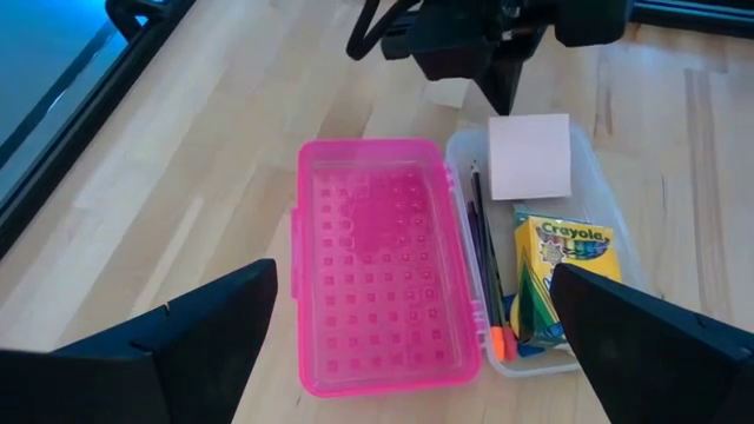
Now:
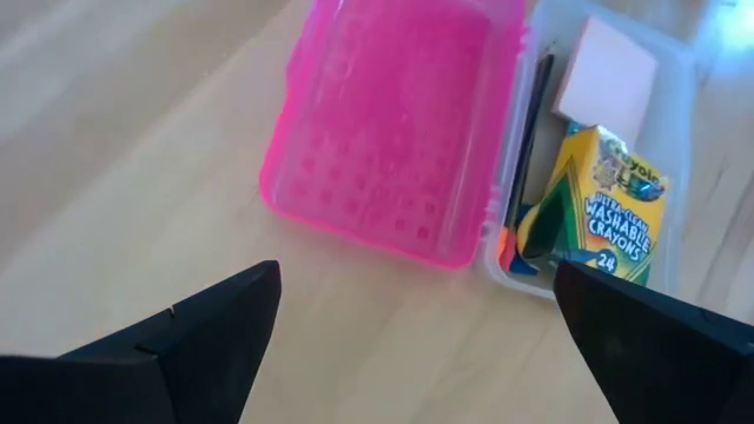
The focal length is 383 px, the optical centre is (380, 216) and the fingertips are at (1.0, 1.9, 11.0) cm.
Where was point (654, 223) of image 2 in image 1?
[612, 271]
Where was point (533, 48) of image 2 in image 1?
[457, 182]
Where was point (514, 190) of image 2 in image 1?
[488, 294]
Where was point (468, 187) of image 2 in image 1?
[456, 306]
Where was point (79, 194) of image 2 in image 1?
out of view
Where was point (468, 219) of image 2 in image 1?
[466, 331]
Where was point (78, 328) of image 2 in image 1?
out of view
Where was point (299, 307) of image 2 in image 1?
out of view
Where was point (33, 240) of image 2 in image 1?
out of view
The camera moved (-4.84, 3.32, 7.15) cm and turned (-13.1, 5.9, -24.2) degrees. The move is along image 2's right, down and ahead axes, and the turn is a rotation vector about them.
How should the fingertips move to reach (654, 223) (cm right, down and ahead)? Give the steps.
Same point in image 1: (612, 271)
Lens distortion: small
Corrected for the turn = (612, 271) rotated by (13.1, -5.9, 24.2) degrees = (535, 260)
Parallax in x = 535 - 654 = -119 px
Pixels from centre = 535 - 380 = 155 px
Depth = (focal length × move right - pixels from centre × move ahead) / parallax = (383 × (-4.84) - 155 × 7.15) / (-119) = (-1853.72 - 1108.25) / (-119) = -2961.97 / (-119) = 24.9 cm
Right of the camera ≈ 18.1 cm
Down from the camera ≈ 0.5 cm
Offset = (right, down, depth) - fingertips = (18.1, 0.5, 24.9) - (1.0, 1.9, 11.0) = (17.1, -1.4, 13.9) cm
Between the fingers? no
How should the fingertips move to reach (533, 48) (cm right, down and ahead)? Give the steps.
Same point in image 1: (457, 182)
Lens distortion: small
Corrected for the turn = (457, 182) rotated by (13.1, -5.9, 24.2) degrees = (446, 122)
Parallax in x = 446 - 533 = -87 px
Pixels from centre = 446 - 380 = 66 px
Depth = (focal length × move right - pixels from centre × move ahead) / parallax = (383 × (-4.84) - 66 × 7.15) / (-87) = (-1853.72 - 471.9) / (-87) = -2325.62 / (-87) = 26.7 cm
Right of the camera ≈ 10.8 cm
Down from the camera ≈ -11.8 cm
Offset = (right, down, depth) - fingertips = (10.8, -11.8, 26.7) - (1.0, 1.9, 11.0) = (9.8, -13.7, 15.7) cm
Between the fingers? no
